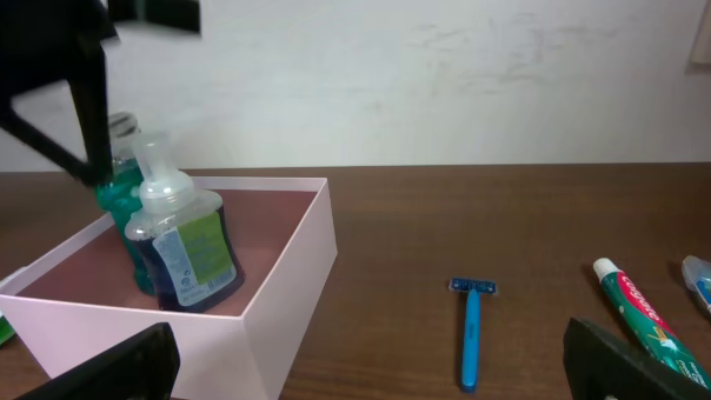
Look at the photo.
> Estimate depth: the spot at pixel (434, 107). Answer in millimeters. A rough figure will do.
Roughly 573mm from the viewpoint.
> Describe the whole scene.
An open pale pink box holding a soap pump bottle and a teal bottle sits on the left of a brown tabletop, with a razor and a green and red tube lying to its right. Dark gripper parts show at the edges of the view, and there is a plain whitish wall behind the table. Other items are partly cut off at the left and right edges.
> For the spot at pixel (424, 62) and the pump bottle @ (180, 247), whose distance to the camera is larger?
Farther: the spot at pixel (424, 62)
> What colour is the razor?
The razor is blue.
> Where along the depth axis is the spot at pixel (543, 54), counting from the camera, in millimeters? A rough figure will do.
512mm, roughly.
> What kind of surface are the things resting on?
They are resting on a dark brown surface that looks like wood.
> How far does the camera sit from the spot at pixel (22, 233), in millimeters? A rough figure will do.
It's 535mm away.
